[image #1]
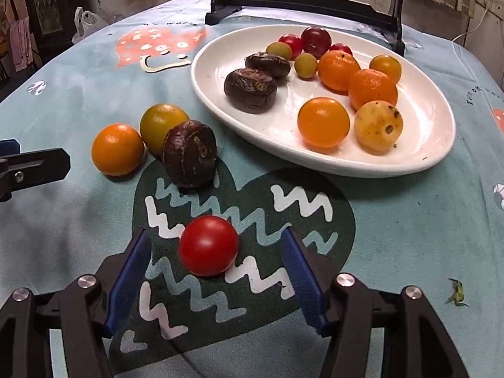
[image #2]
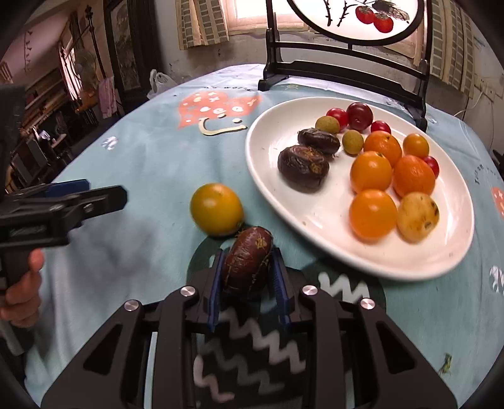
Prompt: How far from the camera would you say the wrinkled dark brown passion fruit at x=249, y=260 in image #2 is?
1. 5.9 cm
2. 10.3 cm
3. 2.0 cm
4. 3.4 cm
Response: 2.

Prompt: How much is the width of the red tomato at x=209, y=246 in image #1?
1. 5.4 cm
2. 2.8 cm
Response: 2.

